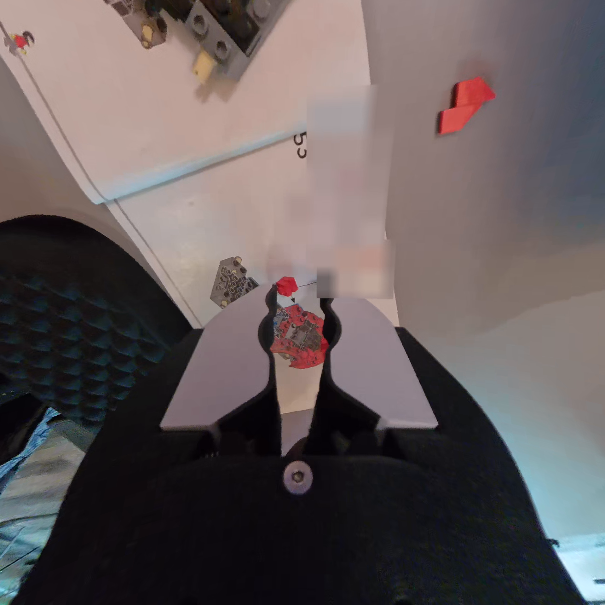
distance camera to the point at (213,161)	110 mm
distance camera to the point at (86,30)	89 mm
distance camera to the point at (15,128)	108 mm
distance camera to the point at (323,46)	90 mm
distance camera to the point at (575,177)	117 mm
